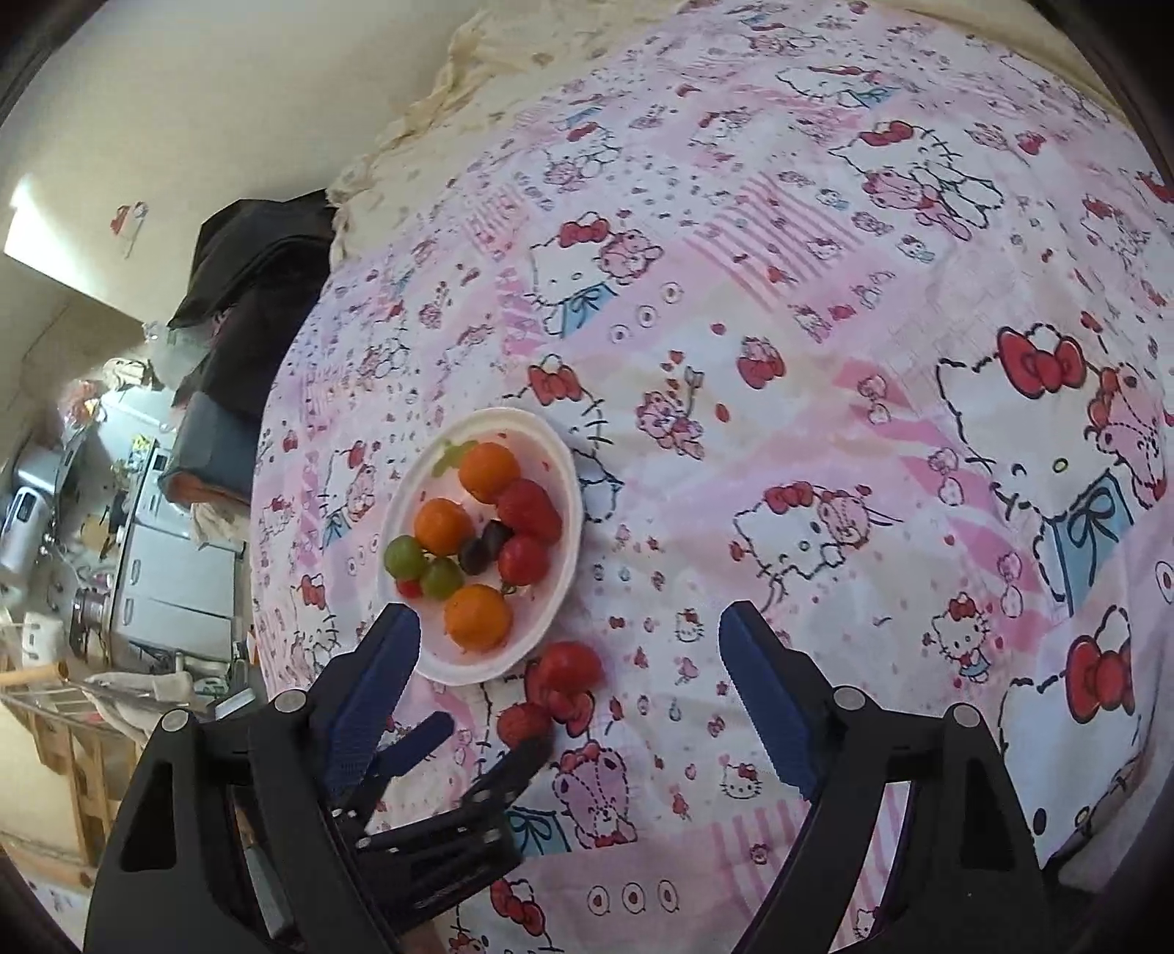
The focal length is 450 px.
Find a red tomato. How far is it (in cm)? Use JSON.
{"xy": [569, 667], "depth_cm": 22.6}
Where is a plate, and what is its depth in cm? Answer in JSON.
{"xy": [544, 459], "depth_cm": 30.5}
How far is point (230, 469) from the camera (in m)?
0.547
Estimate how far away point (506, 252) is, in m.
0.416
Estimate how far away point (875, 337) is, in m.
0.178
